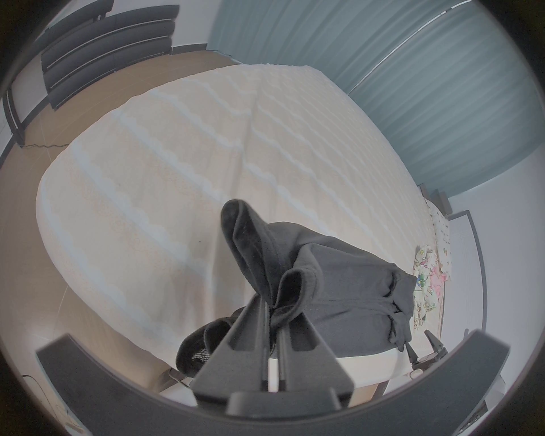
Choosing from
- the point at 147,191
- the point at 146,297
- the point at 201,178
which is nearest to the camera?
the point at 146,297

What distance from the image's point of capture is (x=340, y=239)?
23.9 cm

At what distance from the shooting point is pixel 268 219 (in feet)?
0.609

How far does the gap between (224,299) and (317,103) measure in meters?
0.587

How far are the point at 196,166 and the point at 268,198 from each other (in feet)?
0.327

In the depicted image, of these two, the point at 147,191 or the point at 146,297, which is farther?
the point at 147,191

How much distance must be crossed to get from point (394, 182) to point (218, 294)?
2.567ft

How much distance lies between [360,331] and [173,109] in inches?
19.15

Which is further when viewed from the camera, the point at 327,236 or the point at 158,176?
the point at 327,236

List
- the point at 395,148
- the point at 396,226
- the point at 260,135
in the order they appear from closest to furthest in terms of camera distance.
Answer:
the point at 260,135 < the point at 396,226 < the point at 395,148

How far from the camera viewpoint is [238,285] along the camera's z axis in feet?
0.468

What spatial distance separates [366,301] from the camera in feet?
0.753

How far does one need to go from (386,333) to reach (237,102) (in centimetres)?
59.2

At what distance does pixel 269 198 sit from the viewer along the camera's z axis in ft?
0.643

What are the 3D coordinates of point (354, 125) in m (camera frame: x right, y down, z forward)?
(0.360, -0.402, 0.521)

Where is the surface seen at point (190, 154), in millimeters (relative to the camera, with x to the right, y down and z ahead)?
(-100, -79, 159)

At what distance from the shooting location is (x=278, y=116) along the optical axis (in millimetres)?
275

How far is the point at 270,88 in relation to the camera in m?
0.306

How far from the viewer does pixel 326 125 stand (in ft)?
1.212

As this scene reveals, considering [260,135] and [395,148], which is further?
[395,148]

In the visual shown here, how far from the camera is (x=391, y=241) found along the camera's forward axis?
1.136ft

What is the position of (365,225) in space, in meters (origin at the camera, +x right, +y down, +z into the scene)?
(0.211, 0.017, 0.294)

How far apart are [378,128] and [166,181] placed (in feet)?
5.560
